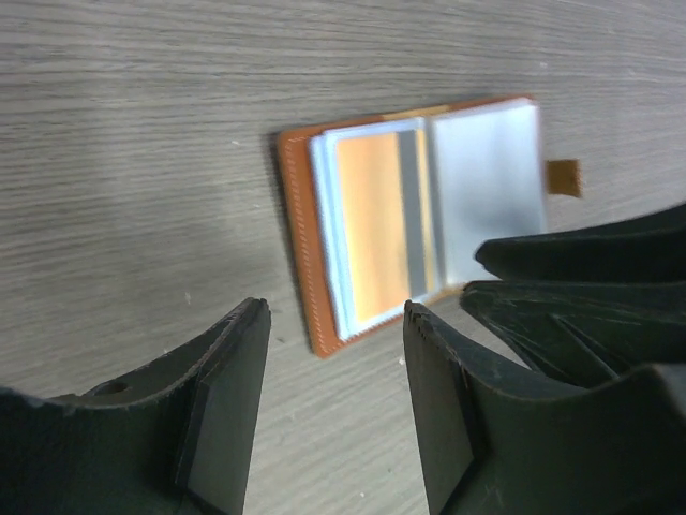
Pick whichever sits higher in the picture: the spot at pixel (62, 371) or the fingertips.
the fingertips
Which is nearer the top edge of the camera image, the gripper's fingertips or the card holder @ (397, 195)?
the card holder @ (397, 195)
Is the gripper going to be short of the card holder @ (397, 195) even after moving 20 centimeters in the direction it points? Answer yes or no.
no
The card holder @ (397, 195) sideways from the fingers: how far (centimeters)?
right 2.9 centimeters
